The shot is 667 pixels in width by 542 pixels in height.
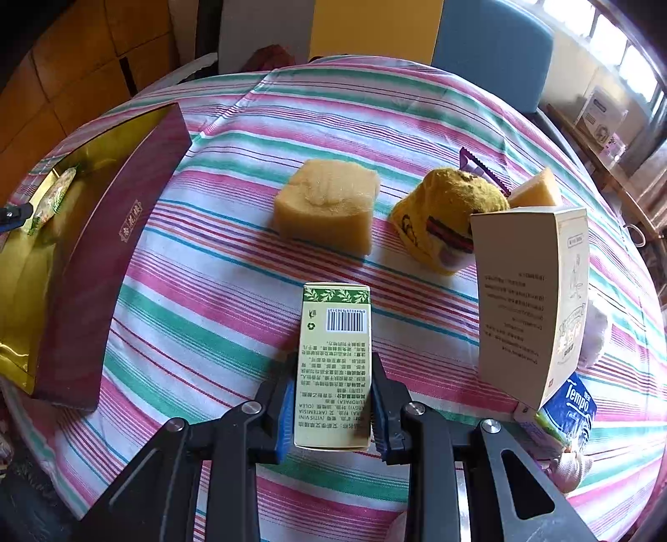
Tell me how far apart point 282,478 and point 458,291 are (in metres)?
0.16

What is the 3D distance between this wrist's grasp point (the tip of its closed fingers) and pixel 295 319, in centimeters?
3.4

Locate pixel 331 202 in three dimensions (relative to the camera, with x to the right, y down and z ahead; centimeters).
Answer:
(0.0, -5.1, 14.2)

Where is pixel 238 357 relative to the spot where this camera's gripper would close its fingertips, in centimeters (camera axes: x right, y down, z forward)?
(-5.3, 0.0, 0.3)

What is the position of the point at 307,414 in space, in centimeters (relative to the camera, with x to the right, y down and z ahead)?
(-0.9, 4.8, 9.3)

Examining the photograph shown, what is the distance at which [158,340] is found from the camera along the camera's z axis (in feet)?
0.43

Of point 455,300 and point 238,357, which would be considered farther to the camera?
point 455,300

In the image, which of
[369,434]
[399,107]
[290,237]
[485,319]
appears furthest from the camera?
[399,107]

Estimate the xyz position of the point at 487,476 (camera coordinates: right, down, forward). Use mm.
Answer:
(43, 51, 47)

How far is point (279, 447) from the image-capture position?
0.217 feet

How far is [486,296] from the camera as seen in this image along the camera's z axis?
4.60 inches

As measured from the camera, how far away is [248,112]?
24.8 centimetres

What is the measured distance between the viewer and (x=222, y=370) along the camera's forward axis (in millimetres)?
128

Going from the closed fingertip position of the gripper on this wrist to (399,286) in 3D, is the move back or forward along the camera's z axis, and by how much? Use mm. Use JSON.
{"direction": "forward", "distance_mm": 31}

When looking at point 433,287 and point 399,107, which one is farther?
point 399,107

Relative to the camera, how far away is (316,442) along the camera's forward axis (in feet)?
0.29

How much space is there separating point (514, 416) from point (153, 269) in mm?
265

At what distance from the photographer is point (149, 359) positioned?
12.4cm

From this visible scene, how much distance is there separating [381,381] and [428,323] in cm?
6.8

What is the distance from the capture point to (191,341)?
0.436 ft

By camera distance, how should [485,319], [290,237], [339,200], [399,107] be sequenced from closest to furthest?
[485,319] → [339,200] → [290,237] → [399,107]

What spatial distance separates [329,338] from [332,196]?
0.09 metres

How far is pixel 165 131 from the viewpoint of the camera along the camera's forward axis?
162 mm

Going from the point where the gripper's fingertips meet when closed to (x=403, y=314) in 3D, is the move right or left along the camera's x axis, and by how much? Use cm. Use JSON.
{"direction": "right", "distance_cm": 4.3}

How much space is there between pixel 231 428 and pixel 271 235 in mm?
131

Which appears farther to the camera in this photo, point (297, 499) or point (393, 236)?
point (393, 236)

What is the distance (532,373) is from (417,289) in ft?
0.29
